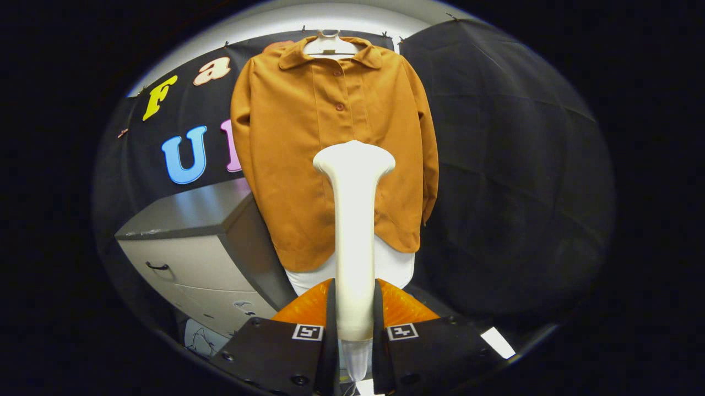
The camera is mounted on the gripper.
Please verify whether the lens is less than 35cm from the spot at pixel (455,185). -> No.
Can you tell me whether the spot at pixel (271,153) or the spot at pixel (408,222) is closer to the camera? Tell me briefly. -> The spot at pixel (271,153) is the nearer one.
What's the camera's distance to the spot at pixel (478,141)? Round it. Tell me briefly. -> About 53cm from the camera.
